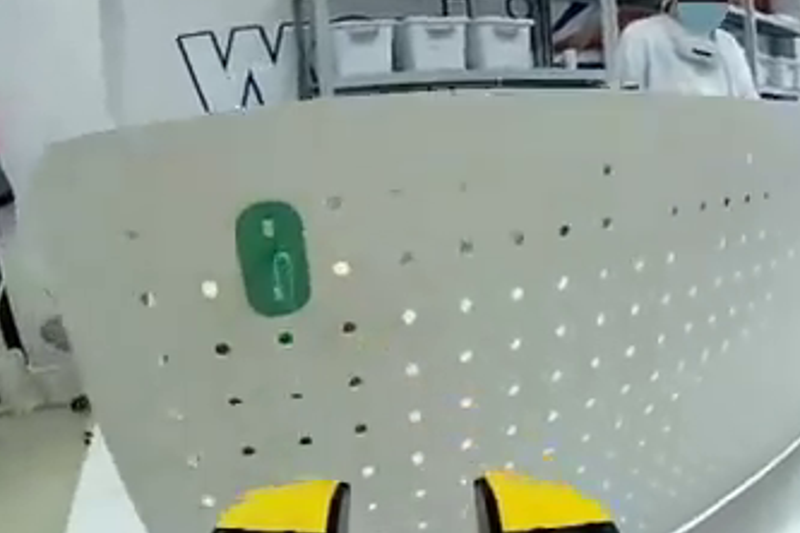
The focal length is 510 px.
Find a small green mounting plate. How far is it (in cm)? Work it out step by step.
Pixel: (270, 229)
Endpoints: (264, 201), (280, 316)
Apparent size = √((280 − 264)² + (316 − 201)²) = 116 px
True size ≈ 4.5 cm
Depth = focal length × true size / apparent size = 510 × 4.5 / 116 = 19.8 cm
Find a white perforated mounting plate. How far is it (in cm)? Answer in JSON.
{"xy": [599, 291], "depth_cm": 24.2}
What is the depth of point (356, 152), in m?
0.187
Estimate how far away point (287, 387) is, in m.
0.201
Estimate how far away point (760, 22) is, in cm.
293.8
